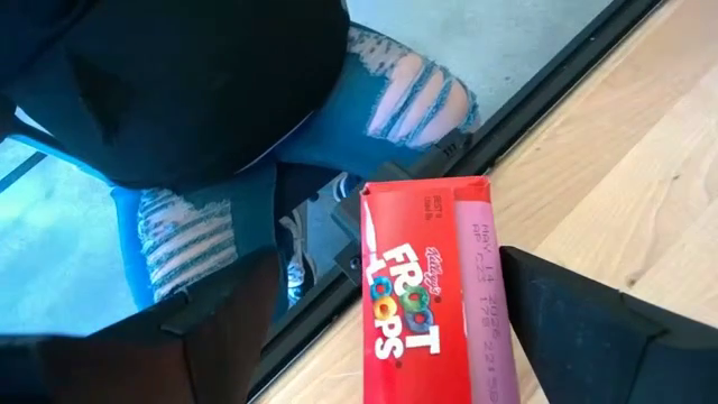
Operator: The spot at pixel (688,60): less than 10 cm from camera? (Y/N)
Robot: N
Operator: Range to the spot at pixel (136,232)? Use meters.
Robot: 0.470 m
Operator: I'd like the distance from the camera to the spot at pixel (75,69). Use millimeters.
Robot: 365 mm
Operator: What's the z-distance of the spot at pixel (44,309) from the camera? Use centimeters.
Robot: 123.9 cm
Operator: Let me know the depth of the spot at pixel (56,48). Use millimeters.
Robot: 352 mm
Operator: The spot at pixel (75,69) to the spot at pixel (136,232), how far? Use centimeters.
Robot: 20.4 cm
